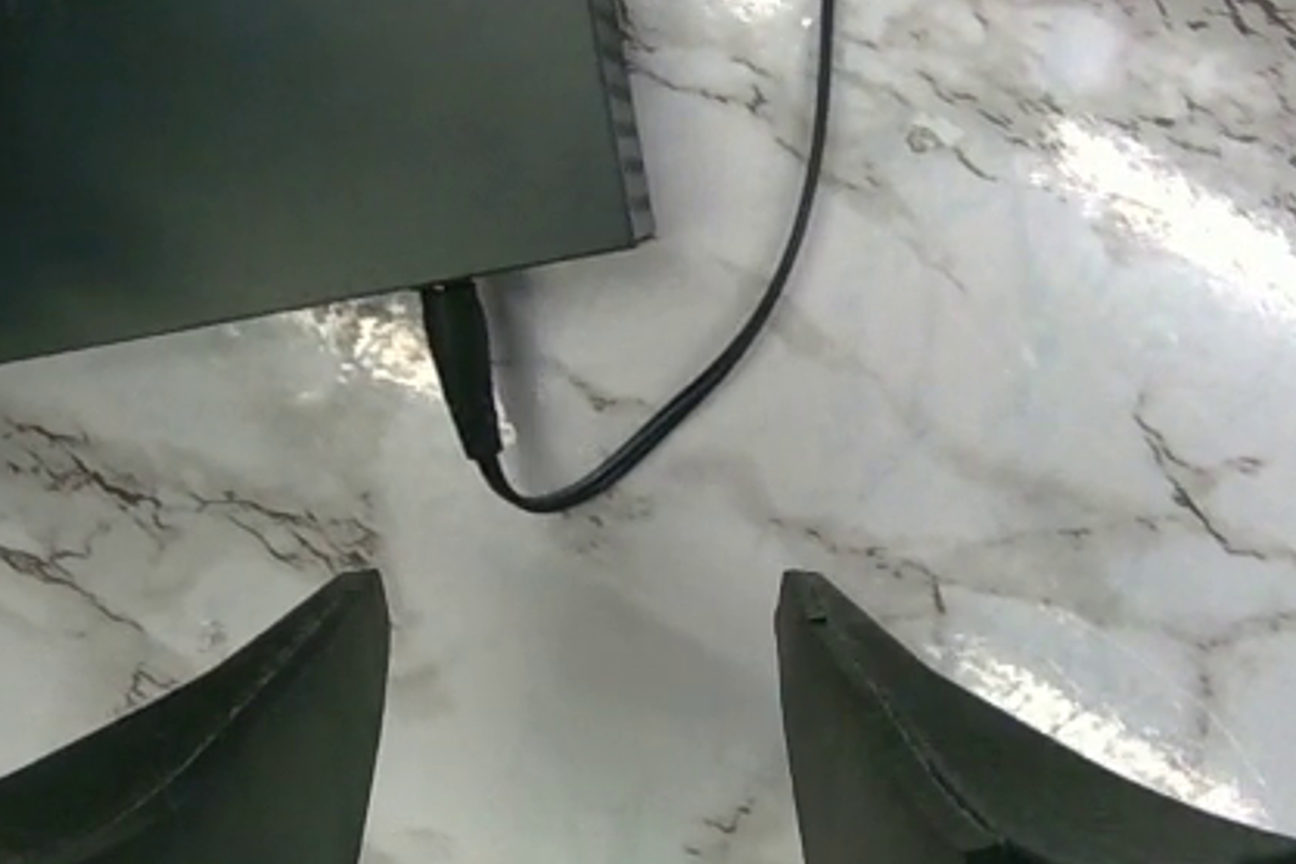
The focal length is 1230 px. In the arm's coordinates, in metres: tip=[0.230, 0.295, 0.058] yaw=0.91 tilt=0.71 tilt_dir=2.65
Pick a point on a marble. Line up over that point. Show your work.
Marble: at (1182, 386)
Spot straight below the gripper: (626, 520)
Error right in the image ≈ 0.082 m
Error up in the image ≈ 0.022 m
Image right, in the arm's axes = (cos(yaw), sin(yaw)) = (cos(0.91), sin(0.91)) = (0.614, 0.790)
Image up, in the arm's axes = (-sin(yaw), cos(yaw)) = (-0.790, 0.614)
Move = error right × image right + error up × image up = 0.082 × (0.614, 0.790) + 0.022 × (-0.790, 0.614) = (0.033, 0.078) m
Target = tip + move = (0.230, 0.295) + (0.033, 0.078) = (0.263, 0.373) m
Distance to move = √(0.033² + 0.078²) = 0.085 m
Lined up already (within 0.02 m)? 0.085 ≥ 0.02, so no
